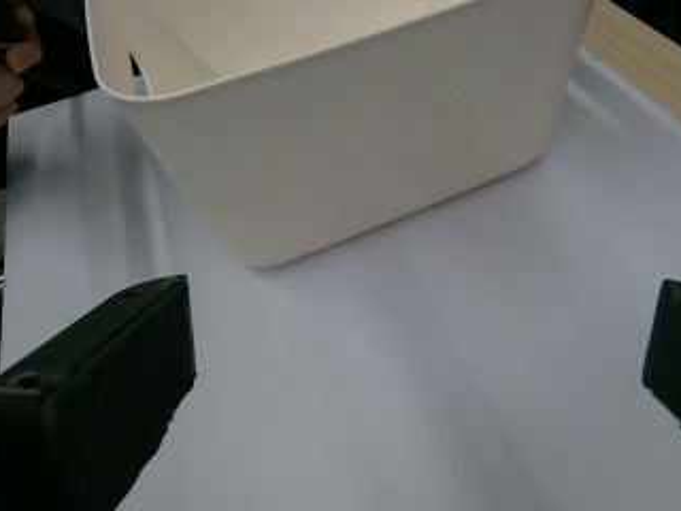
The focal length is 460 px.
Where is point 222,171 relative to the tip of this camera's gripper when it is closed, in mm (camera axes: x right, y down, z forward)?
(-73, -47, 118)

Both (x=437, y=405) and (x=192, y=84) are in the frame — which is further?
(x=192, y=84)

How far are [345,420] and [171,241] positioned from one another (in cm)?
18.6

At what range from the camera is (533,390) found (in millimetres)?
242

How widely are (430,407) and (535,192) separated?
0.550 feet

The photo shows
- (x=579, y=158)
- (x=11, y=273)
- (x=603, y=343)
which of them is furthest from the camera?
(x=11, y=273)

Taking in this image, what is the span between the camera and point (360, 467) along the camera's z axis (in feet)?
0.772

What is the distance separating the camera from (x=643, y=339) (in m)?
0.246

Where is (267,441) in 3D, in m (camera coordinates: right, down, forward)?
(-0.039, 0.100, 0.252)

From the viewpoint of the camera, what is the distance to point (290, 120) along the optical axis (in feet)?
0.706

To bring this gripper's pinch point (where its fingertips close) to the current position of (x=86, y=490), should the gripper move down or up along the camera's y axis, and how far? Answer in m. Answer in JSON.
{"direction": "down", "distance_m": 0.022}

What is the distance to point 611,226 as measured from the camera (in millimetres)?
289

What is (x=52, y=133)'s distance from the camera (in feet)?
1.439

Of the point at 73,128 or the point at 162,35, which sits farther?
the point at 73,128

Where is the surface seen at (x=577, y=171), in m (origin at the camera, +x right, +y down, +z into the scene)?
(0.170, -0.060, 0.319)

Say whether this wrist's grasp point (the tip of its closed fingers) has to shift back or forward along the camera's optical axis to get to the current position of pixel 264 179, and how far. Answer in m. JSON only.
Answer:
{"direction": "forward", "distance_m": 0.130}

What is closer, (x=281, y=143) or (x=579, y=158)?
(x=281, y=143)

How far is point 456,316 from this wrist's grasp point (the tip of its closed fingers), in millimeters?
173

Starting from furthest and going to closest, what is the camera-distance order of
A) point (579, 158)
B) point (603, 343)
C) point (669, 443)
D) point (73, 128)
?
1. point (73, 128)
2. point (579, 158)
3. point (603, 343)
4. point (669, 443)

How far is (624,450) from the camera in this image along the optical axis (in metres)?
0.217

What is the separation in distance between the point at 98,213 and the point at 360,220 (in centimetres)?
21.5

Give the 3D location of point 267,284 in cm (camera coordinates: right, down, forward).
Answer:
(-4.8, 1.9, 31.0)

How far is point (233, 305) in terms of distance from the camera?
0.305m

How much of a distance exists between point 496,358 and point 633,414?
0.072 metres

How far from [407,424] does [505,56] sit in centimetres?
19.8

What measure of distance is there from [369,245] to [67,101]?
0.349 m

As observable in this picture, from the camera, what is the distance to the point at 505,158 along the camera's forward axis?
301 millimetres
